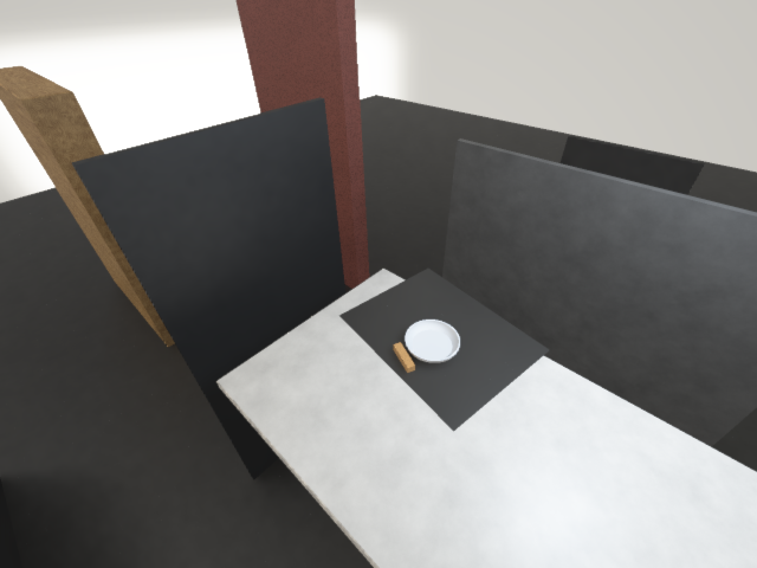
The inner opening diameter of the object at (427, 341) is 12 cm.
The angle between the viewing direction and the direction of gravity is 50°.
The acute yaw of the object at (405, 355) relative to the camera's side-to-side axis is 67°.
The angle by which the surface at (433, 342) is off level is 0°.
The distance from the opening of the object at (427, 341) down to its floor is 2 cm.
